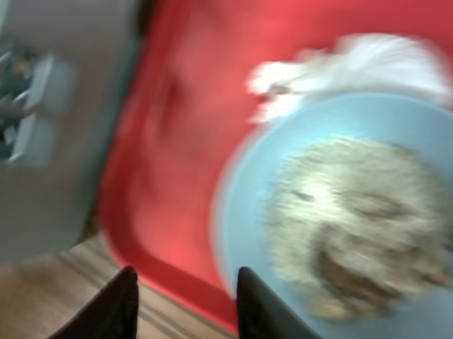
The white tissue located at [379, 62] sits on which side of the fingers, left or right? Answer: Right!
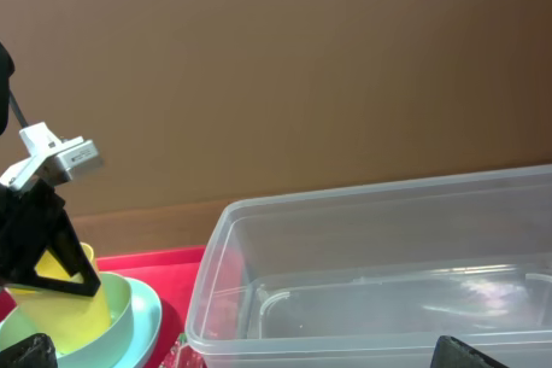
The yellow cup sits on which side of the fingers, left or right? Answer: Left!
